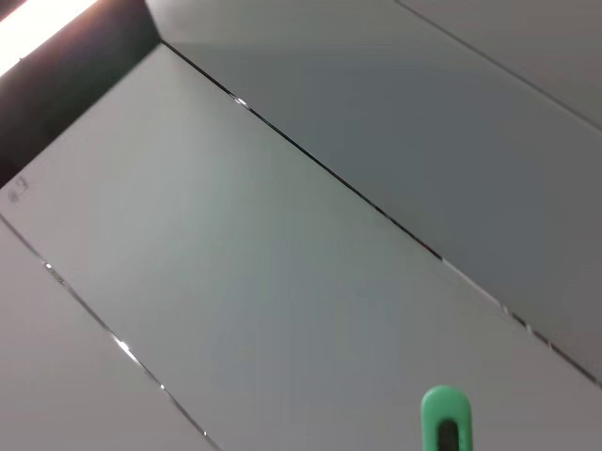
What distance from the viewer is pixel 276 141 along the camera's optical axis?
926 millimetres

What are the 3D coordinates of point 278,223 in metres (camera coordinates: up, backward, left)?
(0.006, -0.880, 0.044)

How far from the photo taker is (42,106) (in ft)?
8.487

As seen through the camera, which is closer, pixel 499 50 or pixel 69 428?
pixel 499 50

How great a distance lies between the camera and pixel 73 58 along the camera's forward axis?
2.551 meters

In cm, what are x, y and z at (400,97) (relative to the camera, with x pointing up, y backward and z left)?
(13.6, -59.8, -9.7)

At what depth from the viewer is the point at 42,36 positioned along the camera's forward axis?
2403mm

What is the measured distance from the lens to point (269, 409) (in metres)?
0.785

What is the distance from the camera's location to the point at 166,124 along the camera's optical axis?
0.950 m

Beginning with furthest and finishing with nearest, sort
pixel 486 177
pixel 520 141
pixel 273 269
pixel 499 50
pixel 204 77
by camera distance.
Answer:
pixel 204 77, pixel 273 269, pixel 486 177, pixel 520 141, pixel 499 50

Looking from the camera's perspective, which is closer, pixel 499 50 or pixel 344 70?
pixel 499 50

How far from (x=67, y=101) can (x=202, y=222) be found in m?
2.075

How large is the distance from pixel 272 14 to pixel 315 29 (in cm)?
7.3

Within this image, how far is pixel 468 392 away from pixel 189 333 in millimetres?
399

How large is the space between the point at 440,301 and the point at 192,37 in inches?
21.66

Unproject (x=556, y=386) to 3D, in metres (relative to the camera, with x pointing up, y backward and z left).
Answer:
(-0.211, -0.759, -0.328)

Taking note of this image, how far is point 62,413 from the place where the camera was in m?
0.796

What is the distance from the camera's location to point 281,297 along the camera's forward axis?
0.839m

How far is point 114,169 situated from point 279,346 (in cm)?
39.5

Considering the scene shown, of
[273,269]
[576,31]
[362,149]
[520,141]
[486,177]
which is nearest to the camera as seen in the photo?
[576,31]

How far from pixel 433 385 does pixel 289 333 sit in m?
0.211

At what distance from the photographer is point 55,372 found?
0.818m

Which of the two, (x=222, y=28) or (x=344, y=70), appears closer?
(x=344, y=70)
